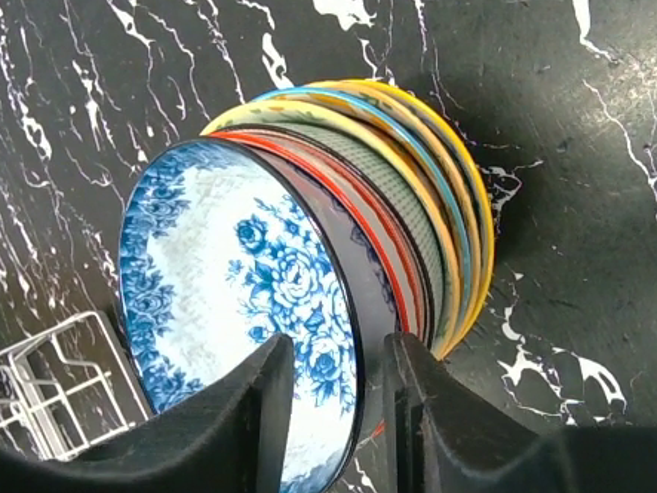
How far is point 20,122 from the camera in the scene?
0.51 metres

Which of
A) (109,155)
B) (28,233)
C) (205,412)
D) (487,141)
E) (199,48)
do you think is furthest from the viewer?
(28,233)

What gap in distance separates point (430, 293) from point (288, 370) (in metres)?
0.06

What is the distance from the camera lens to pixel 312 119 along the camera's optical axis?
0.625 ft

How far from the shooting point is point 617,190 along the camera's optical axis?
0.751 ft

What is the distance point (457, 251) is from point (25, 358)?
568mm

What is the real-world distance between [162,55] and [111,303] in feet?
0.70

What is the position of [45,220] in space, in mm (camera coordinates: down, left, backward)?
(-22, 243, -519)

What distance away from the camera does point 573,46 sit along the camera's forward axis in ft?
0.75

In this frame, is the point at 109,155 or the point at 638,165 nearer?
the point at 638,165

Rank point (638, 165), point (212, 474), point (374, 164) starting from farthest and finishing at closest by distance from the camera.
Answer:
point (638, 165), point (374, 164), point (212, 474)

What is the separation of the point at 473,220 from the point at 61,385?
0.52 meters

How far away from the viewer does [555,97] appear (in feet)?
0.77

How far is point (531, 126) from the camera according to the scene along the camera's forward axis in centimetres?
24.5

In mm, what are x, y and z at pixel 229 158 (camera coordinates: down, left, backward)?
(-26, 29, -176)

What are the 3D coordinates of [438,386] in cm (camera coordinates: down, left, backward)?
(2.5, -1.9, -10.0)

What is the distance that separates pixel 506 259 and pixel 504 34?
97 millimetres

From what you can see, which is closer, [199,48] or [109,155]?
[199,48]

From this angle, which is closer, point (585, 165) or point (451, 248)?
point (451, 248)

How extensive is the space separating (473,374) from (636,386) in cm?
7.8

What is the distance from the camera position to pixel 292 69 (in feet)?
1.04

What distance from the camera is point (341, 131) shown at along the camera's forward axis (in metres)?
0.18

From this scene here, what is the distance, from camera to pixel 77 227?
0.49 m
